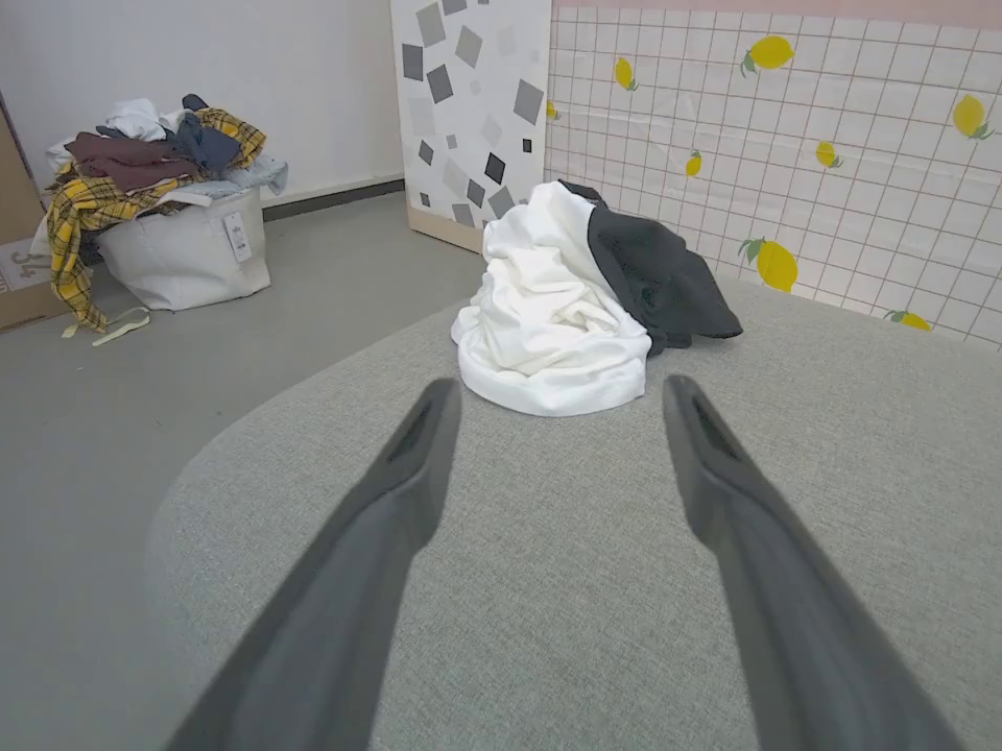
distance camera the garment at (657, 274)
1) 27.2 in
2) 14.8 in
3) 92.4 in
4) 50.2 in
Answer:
2
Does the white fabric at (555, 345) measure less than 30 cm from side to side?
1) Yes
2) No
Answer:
1
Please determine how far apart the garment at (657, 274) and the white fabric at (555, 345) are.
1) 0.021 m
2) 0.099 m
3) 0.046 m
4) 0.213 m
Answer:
2
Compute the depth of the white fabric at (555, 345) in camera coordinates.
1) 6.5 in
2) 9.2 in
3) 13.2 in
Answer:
3
